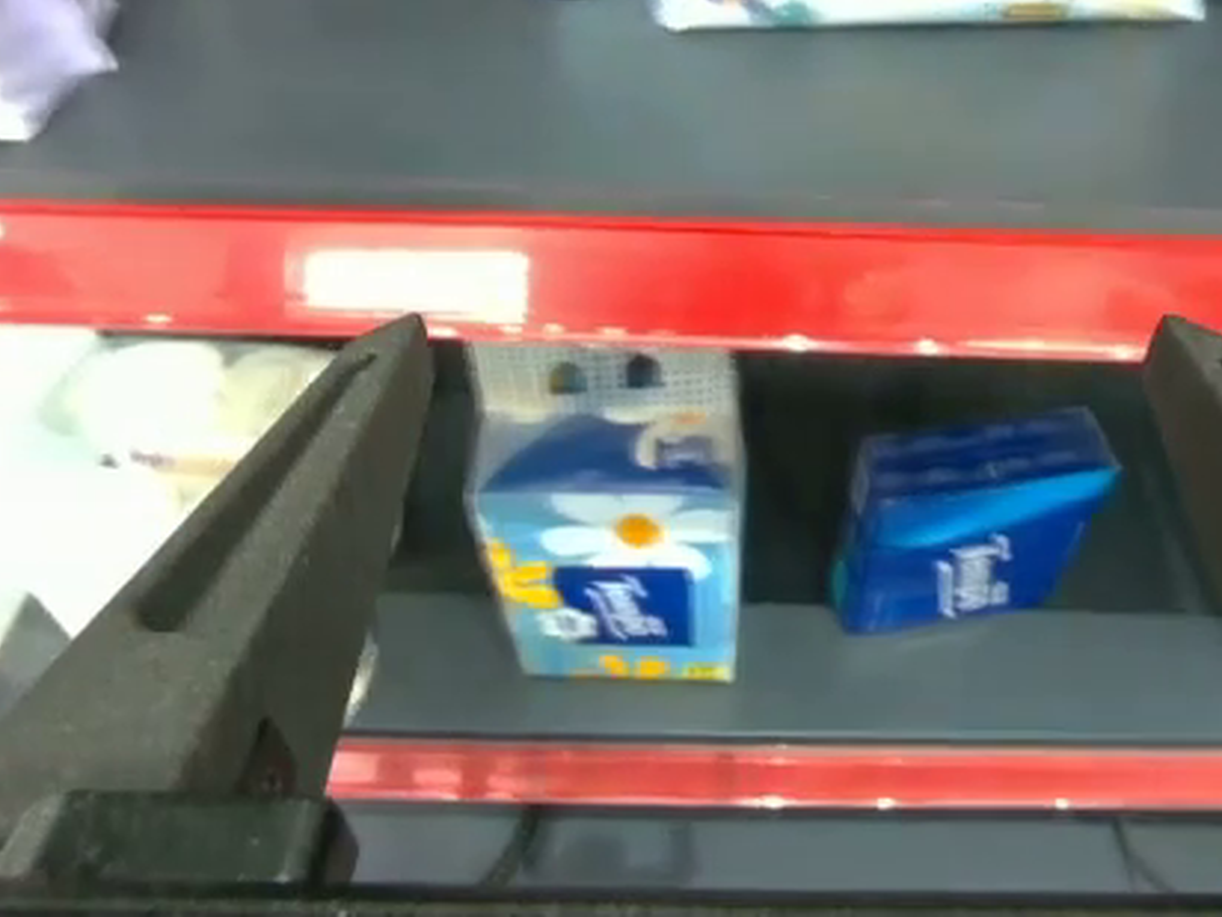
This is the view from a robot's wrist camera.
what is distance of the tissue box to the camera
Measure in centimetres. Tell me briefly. 51.4 cm from the camera.
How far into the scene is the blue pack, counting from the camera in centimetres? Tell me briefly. Around 56.0 cm.
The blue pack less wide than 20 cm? Yep.
